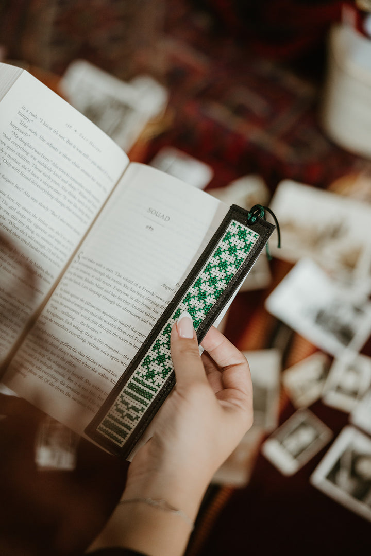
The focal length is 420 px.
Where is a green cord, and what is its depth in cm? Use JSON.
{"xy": [261, 214], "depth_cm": 27.4}
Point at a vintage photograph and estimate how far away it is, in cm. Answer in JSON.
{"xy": [265, 386], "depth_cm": 43.2}
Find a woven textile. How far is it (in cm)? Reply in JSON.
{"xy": [160, 347], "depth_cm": 27.6}
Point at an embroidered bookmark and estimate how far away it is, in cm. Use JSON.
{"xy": [203, 312], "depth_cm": 27.2}
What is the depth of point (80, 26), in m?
0.59
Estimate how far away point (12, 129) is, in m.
0.28
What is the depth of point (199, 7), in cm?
63.5
